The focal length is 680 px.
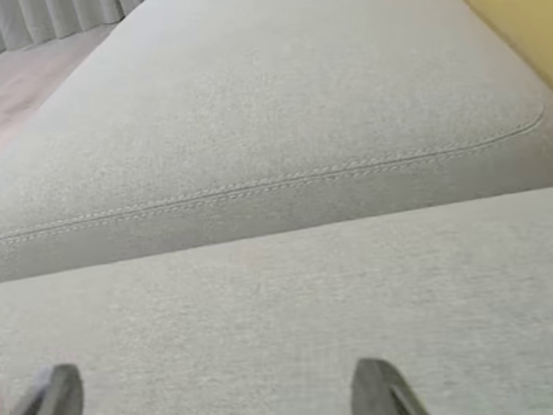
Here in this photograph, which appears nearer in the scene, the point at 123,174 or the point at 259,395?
the point at 259,395

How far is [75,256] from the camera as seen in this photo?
1.750ft

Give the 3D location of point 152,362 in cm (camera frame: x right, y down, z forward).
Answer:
(-4.9, 6.0, 25.7)

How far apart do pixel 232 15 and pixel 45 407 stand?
2.798 ft

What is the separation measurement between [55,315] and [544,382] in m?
0.22

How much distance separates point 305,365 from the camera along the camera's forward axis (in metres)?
0.23

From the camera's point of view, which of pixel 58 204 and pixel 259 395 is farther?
pixel 58 204

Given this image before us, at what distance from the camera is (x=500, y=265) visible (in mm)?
274

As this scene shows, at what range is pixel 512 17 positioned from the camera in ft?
2.48

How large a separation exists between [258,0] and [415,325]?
2.607 ft

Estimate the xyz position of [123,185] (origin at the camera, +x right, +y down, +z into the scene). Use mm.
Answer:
(-124, -18, 549)

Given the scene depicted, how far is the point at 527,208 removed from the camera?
32.8 centimetres

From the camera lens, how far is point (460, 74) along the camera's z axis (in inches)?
23.14

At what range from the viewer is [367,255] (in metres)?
0.31

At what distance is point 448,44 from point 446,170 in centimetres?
19.8

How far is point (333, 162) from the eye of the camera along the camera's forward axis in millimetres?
520

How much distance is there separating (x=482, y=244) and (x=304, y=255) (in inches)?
3.11

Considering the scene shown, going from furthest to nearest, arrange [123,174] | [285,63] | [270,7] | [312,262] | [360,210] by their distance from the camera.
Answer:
[270,7] > [285,63] > [123,174] > [360,210] > [312,262]

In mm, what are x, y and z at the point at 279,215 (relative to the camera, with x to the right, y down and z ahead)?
(2, 7, 516)

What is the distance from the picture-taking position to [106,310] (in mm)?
311

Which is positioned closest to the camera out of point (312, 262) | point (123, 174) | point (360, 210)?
point (312, 262)

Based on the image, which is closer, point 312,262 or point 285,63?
point 312,262

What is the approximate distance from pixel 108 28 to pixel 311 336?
11.810ft
